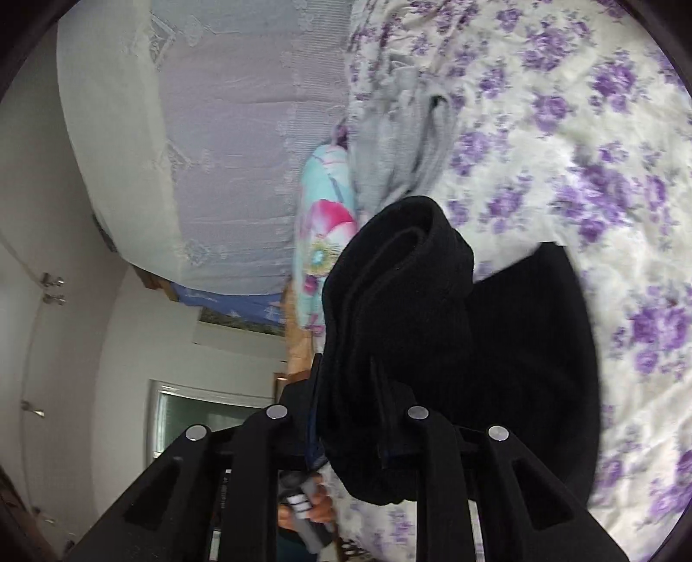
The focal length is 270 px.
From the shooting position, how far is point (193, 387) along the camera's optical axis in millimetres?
1626

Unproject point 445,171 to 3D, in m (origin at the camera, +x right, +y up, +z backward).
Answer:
(0.119, 0.150, -0.285)

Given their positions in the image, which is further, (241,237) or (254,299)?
(254,299)

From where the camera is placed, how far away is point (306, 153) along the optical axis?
0.71 m

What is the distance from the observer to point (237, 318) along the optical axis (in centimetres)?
187.6

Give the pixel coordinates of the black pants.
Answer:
[398, 311]

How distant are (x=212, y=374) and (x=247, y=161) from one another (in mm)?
1567

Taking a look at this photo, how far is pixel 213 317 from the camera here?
187.4 cm

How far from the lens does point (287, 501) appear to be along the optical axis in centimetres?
24.8

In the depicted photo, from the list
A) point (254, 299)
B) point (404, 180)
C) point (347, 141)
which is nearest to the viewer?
point (404, 180)

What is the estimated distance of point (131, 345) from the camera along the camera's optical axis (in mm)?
1559

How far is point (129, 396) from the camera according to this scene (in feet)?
4.58

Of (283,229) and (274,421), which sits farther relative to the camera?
(283,229)

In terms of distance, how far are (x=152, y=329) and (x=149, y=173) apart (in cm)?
146.4

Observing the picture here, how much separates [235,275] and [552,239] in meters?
1.27

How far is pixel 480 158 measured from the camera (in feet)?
0.73

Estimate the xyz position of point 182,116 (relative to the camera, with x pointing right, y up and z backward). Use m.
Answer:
(-0.481, 0.517, -0.532)

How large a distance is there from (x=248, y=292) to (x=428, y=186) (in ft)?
3.96
